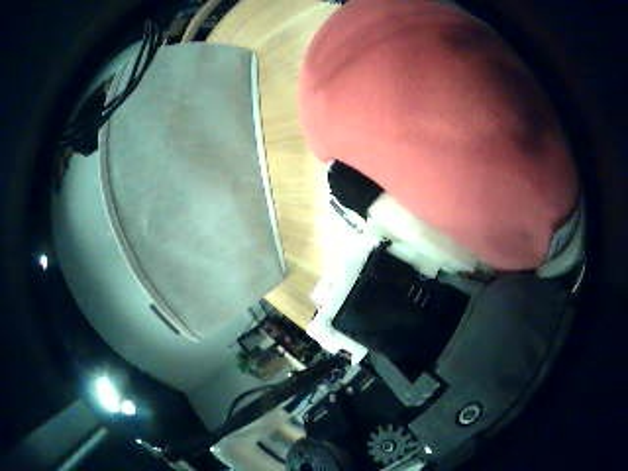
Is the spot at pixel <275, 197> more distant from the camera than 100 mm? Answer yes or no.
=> yes
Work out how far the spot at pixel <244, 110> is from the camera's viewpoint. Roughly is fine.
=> 110 mm
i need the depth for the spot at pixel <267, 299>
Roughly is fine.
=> 361 mm
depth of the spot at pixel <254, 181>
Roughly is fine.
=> 144 mm
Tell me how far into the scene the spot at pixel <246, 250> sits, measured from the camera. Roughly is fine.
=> 156 mm
